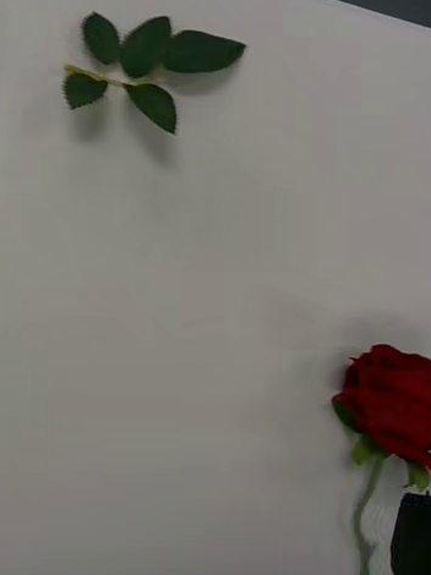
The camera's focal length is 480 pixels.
the point at (217, 459) camera range:
33 cm
the red flower at (398, 406) z distance from camera:
32 cm
camera range to the point at (183, 104):
35 cm
camera range to the point at (39, 361):
30 cm
